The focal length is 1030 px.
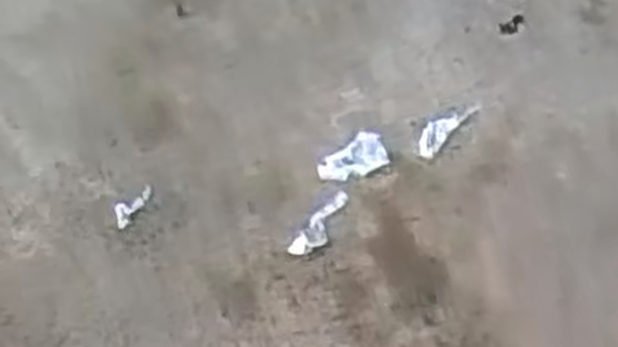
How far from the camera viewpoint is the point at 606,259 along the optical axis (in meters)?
1.462

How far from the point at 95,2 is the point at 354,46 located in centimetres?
50.6

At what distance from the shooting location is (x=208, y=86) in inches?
66.43

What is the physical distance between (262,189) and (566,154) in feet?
1.568

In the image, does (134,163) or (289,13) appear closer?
(134,163)

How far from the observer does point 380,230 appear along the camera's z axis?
5.001 ft

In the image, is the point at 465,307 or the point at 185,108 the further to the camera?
the point at 185,108

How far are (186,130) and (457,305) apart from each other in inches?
19.85

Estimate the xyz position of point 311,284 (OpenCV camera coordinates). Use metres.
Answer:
(0.004, 0.158, 1.479)

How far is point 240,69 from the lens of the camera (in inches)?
67.05

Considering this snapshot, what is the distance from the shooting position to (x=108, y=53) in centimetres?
171.9

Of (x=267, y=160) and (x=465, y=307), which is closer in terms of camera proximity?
(x=465, y=307)

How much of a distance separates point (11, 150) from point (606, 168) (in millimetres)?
927

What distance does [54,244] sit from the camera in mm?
1524

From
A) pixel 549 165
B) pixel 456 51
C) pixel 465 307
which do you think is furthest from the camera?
pixel 456 51

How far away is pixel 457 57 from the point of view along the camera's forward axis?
5.738 ft

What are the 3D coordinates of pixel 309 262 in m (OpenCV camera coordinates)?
(0.000, 0.128, 1.493)

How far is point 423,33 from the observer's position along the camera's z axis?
5.856 feet

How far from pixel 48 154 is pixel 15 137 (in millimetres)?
80

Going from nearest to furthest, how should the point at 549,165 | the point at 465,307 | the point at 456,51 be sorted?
1. the point at 465,307
2. the point at 549,165
3. the point at 456,51

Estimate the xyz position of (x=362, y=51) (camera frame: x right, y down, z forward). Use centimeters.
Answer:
(9.2, -20.8, 175.1)

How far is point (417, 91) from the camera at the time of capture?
168.7 centimetres

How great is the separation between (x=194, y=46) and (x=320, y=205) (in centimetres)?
40.1
